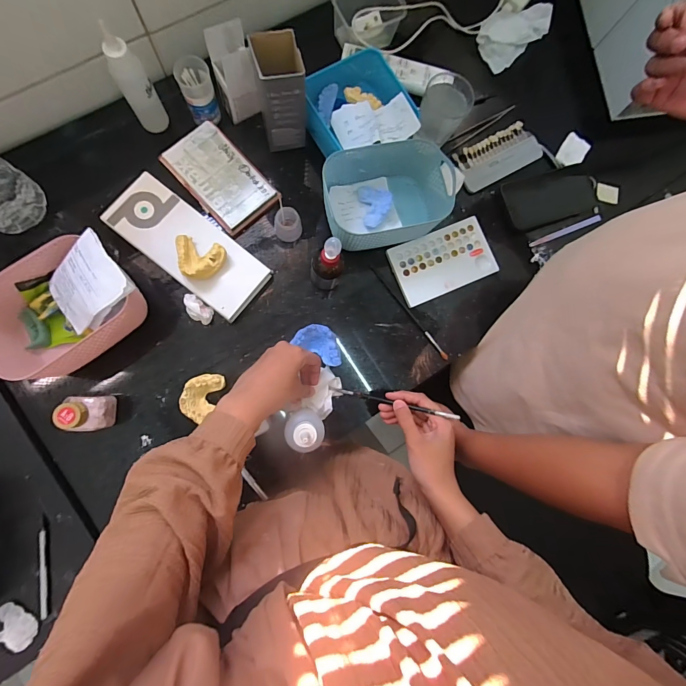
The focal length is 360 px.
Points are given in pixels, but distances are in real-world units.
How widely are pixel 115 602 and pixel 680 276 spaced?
1.565ft

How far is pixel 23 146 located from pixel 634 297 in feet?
2.546

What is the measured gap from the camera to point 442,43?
661 millimetres

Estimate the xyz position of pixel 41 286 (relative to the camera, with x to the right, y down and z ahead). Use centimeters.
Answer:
(-38.7, -7.2, 45.8)

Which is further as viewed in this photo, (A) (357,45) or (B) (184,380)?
(A) (357,45)

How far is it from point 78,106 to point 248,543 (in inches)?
26.47

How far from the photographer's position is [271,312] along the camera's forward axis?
51.8cm

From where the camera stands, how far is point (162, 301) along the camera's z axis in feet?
1.628

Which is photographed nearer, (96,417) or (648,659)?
(648,659)

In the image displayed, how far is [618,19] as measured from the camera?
2.005 ft

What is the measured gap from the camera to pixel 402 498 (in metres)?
0.428

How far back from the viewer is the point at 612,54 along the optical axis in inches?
24.66

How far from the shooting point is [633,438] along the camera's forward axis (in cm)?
35.2

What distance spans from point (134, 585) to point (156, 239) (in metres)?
0.407

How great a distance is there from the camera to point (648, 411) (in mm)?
327

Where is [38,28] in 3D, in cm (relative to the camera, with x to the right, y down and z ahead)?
(-44.2, -45.6, 51.7)

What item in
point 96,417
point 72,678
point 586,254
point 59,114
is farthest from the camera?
point 59,114

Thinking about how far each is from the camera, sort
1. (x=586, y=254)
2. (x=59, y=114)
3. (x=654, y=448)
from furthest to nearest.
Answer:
(x=59, y=114)
(x=586, y=254)
(x=654, y=448)

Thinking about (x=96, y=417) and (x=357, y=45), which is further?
(x=357, y=45)

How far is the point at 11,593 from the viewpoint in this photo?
53.3 centimetres

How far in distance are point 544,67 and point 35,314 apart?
1077mm

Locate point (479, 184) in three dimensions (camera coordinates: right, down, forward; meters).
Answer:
(0.224, -0.260, 0.585)

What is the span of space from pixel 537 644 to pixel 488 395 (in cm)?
37.3
